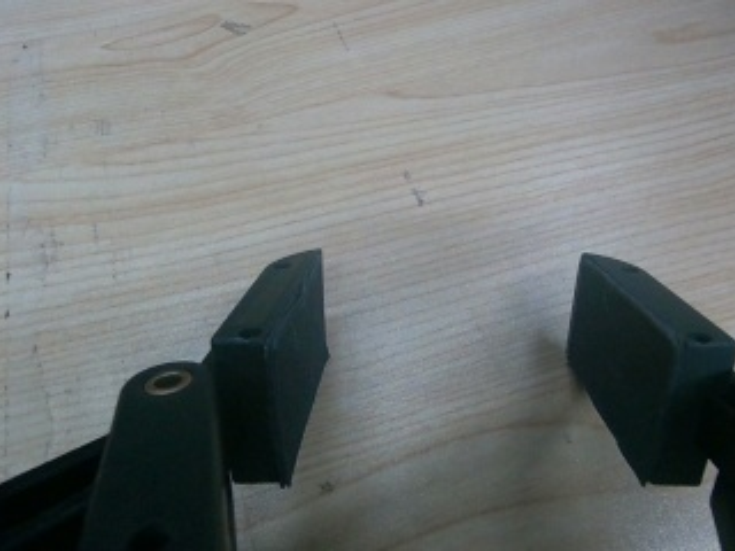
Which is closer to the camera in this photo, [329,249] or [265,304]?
[265,304]

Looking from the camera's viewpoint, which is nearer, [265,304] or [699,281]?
[265,304]

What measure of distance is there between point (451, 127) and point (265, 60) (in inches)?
2.45

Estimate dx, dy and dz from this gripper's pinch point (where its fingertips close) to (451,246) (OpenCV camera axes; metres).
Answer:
(0.003, -0.015, 0.009)

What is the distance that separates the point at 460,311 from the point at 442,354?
0.011 meters

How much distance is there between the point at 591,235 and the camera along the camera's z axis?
121 millimetres

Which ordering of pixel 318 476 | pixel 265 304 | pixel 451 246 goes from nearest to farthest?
pixel 265 304 → pixel 318 476 → pixel 451 246

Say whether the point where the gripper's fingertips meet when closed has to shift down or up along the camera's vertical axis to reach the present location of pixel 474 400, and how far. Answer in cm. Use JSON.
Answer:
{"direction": "down", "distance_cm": 1.9}

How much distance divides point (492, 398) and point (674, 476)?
4.1 centimetres

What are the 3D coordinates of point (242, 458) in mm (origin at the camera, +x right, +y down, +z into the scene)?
(-18, 26, 73)

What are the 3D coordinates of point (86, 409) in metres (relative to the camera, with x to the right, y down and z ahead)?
(-0.058, 0.028, 0.107)

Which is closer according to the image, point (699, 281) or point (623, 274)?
point (623, 274)

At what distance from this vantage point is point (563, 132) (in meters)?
0.137

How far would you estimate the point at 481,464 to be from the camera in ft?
0.318

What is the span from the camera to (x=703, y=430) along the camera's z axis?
2.47 inches

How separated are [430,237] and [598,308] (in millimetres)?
50

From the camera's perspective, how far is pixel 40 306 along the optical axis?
11.9cm

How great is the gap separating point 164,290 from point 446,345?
0.218ft

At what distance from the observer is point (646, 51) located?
0.151m

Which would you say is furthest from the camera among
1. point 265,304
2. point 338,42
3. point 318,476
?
point 338,42

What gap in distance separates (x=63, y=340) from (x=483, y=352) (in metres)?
0.093

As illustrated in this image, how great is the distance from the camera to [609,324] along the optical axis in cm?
7.8

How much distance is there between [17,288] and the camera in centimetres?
12.2

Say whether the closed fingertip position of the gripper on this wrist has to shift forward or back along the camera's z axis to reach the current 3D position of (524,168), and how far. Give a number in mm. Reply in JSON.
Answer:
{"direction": "forward", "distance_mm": 19}

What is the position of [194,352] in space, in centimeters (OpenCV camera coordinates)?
(-3.8, 1.7, 11.2)

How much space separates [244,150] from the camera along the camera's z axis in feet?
0.456

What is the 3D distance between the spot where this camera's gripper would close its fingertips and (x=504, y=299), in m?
0.014
